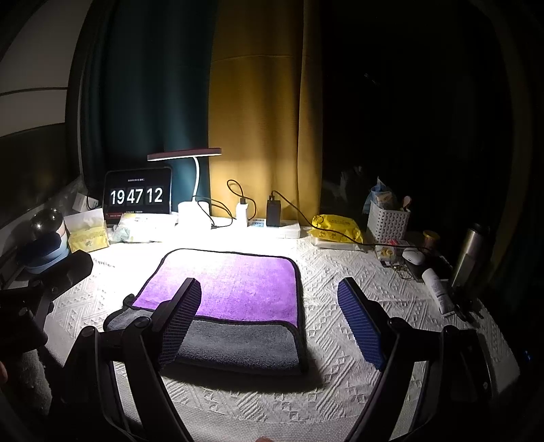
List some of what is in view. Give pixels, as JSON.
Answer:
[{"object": "steel bottle", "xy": [471, 255]}]

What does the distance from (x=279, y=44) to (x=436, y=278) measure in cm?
67.3

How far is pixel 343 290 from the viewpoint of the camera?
0.356ft

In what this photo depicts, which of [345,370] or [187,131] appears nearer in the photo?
[345,370]

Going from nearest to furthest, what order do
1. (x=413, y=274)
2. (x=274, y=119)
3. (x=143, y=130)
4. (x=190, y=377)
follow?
(x=190, y=377)
(x=413, y=274)
(x=274, y=119)
(x=143, y=130)

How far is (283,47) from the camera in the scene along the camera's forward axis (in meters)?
0.399

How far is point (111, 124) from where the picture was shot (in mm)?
527

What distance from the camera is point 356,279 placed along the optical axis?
411mm

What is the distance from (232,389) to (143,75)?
2.702ft

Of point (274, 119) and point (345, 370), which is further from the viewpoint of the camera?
point (274, 119)

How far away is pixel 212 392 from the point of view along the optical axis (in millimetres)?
186

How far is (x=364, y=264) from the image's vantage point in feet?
1.515

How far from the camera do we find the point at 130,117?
526 mm

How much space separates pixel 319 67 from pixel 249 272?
530mm

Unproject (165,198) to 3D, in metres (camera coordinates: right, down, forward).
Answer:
(-0.324, -0.074, 0.591)

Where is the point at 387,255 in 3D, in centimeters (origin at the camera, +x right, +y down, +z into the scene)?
(29.1, 8.3, 45.7)

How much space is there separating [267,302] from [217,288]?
9.9cm

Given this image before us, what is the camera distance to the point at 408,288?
1.207ft
